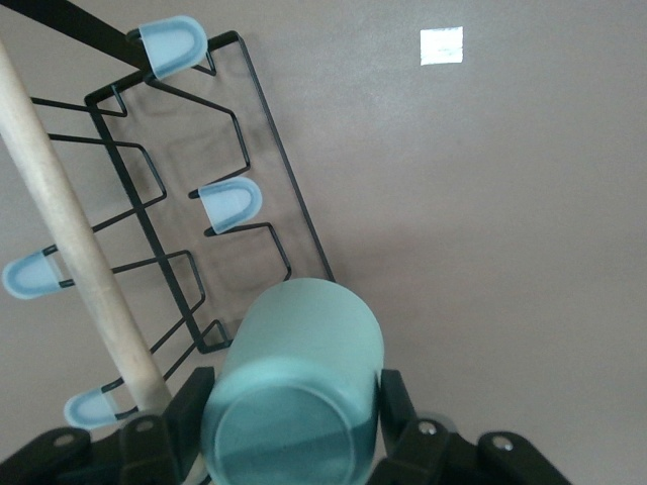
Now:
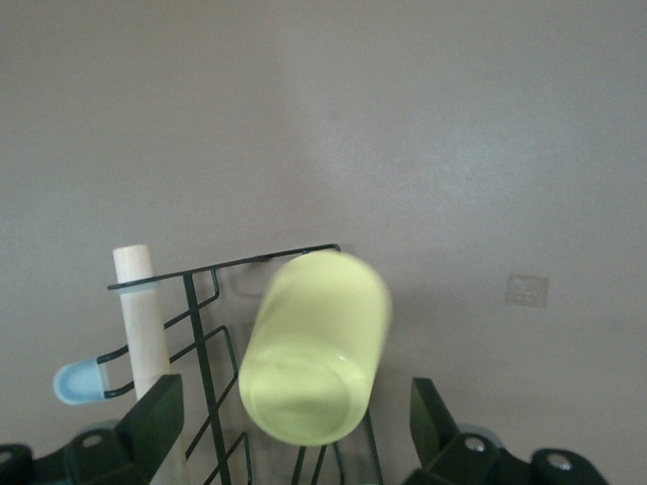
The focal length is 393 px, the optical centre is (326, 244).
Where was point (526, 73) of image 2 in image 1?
out of view
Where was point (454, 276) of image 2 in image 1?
[365, 46]
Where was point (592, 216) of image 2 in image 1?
out of view
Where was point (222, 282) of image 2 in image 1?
[130, 106]
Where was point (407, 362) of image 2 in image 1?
[334, 148]
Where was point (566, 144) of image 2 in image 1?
out of view
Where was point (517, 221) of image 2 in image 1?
out of view
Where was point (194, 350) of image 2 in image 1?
[120, 184]
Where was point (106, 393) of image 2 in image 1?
moved
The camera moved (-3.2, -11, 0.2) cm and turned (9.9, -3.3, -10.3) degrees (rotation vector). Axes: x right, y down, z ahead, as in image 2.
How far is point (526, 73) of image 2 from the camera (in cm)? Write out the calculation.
Match in image 1: out of view, so can't triangulate
Estimated depth ≈ 29.0 cm
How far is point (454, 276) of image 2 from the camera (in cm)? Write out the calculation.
Match in image 1: (365, 46)
Lens distortion: small
Without the rotation = (365, 46) rotated by (-9.9, 3.3, 10.3) degrees = (412, 135)
Shift in y = 135 - 276 = -141 px
Pixels from centre = 135 - 244 = -109 px
Depth = (focal length × move down - pixels from centre × move ahead) / shift = (393 × (-11) - (-109) × 0.2) / (-141) = (-4323 - (-21.8)) / (-141) = -4301.2 / (-141) = 30.5 cm
